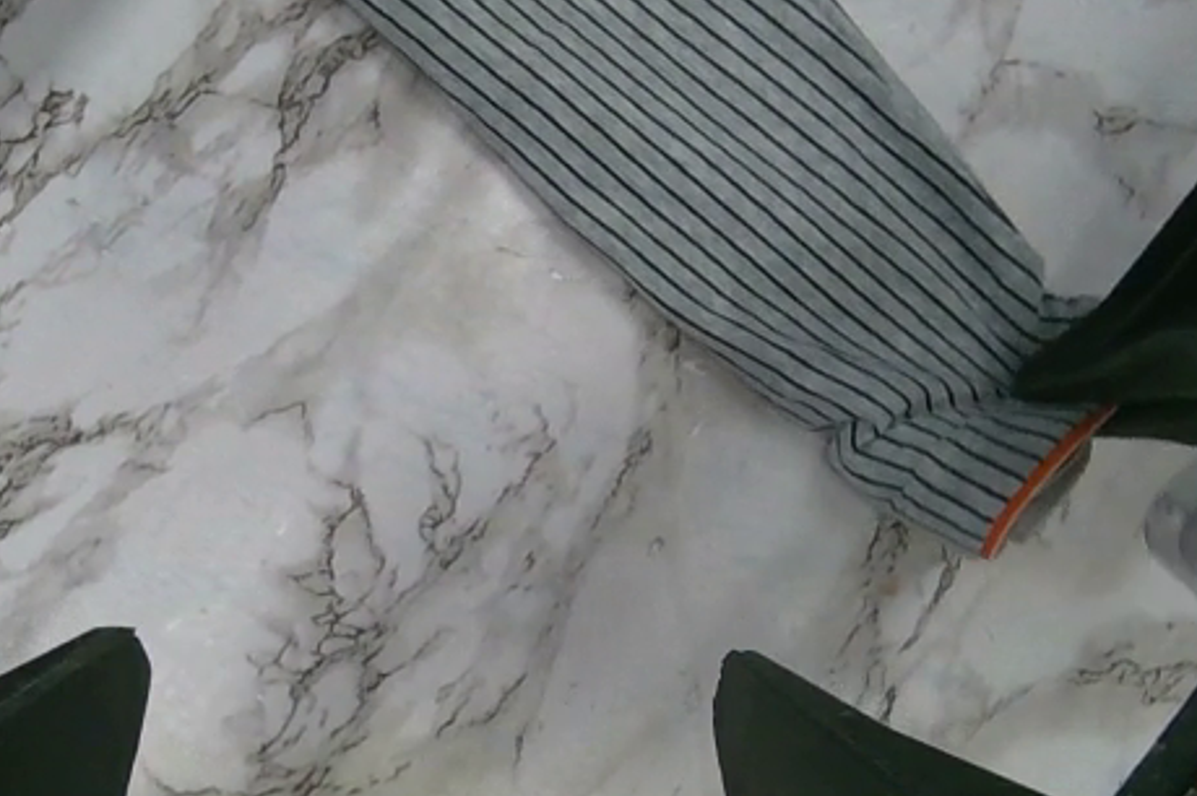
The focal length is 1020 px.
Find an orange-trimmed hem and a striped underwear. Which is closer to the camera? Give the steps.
Orange-trimmed hem: at (1083, 433), depth ≈ 24.9 cm
Striped underwear: at (657, 68), depth ≈ 28.7 cm
Compare the depths: 24.9 < 28.7
Closer to the camera: orange-trimmed hem
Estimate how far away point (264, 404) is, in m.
0.279
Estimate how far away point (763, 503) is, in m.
0.287
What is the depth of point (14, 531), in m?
0.273
